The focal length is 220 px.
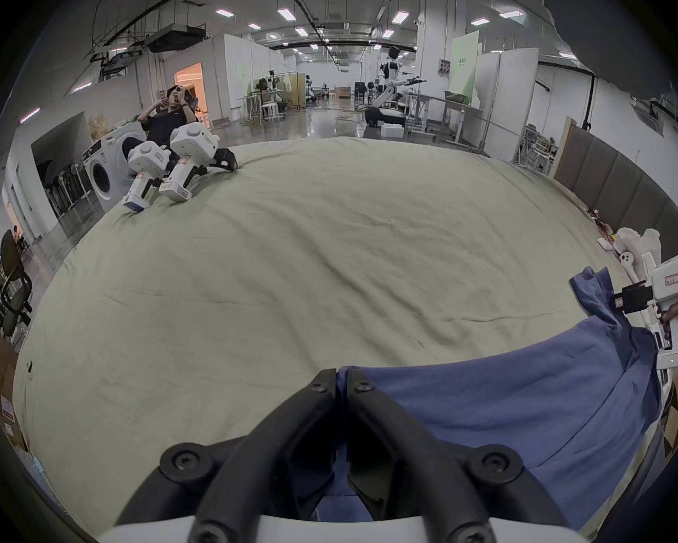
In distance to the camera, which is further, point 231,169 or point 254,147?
point 254,147

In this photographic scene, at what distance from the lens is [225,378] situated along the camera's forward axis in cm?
16.4

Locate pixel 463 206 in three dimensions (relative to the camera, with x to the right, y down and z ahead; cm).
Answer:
(25.1, -13.4, 38.6)

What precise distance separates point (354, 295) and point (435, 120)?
5.236 meters

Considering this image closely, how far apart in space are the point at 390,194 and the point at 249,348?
1.164 ft

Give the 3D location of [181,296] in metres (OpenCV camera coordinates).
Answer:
(-0.197, 0.030, 0.227)

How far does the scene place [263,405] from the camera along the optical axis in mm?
150

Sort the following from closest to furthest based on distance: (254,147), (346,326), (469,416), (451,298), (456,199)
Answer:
1. (469,416)
2. (346,326)
3. (451,298)
4. (456,199)
5. (254,147)

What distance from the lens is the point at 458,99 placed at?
93.13 inches

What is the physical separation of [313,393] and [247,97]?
676.5cm

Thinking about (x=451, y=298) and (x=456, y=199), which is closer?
(x=451, y=298)

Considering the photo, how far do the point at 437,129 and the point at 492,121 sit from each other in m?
1.613

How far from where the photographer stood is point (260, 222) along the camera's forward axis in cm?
32.9

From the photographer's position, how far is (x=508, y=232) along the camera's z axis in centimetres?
33.1

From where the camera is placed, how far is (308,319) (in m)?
0.210

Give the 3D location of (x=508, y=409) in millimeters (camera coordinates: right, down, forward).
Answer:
(148, 119, 126)

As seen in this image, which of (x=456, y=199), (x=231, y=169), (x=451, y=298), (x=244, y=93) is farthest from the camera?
(x=244, y=93)

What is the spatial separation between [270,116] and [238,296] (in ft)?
18.042

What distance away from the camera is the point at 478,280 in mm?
245

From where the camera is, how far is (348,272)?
0.254m

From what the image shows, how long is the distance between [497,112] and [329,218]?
3474mm

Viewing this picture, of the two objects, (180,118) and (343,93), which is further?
(343,93)

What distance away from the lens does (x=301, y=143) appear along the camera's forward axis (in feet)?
2.275
